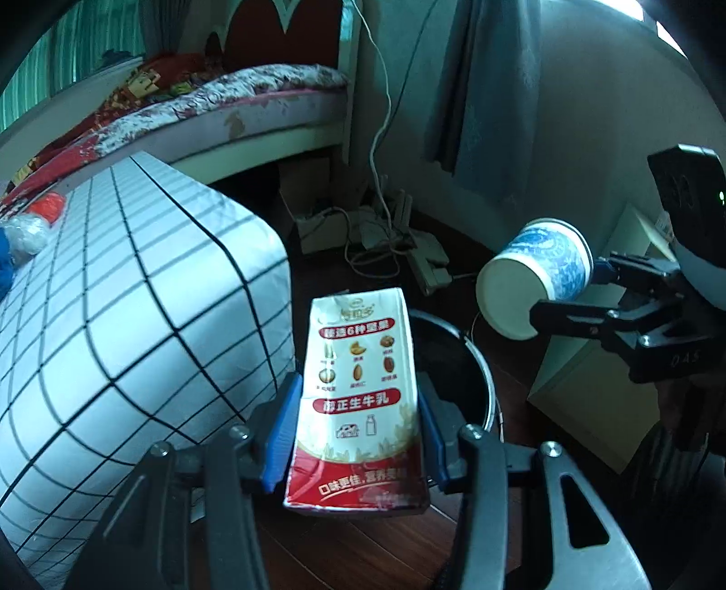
**Can you tell if the spot at 518,425 is more than 1 metre away from the camera? True or false?**
False

**How far would I have to move to get from the spot at 518,425 to the spot at 294,383 in a straight line (meters)?**
0.604 metres

**Checking: how far is the spot at 294,383 from my camera right now (meters)?**
0.106 metres

**closest to cam between the spot at 293,351 and the spot at 413,205?**
The spot at 293,351

**Say whether the spot at 447,534 is located less than 0.71 metres from the camera that shot this. True or false?**
True

**Is the spot at 538,182 set back farther from the camera than the spot at 443,220? True or false?**
False

**What distance separates the spot at 538,182 from the spot at 293,351 (meters)?**
0.730 metres

**How long would a straight line from the spot at 443,220 to the spot at 413,205 be (meters)?**
0.125 metres

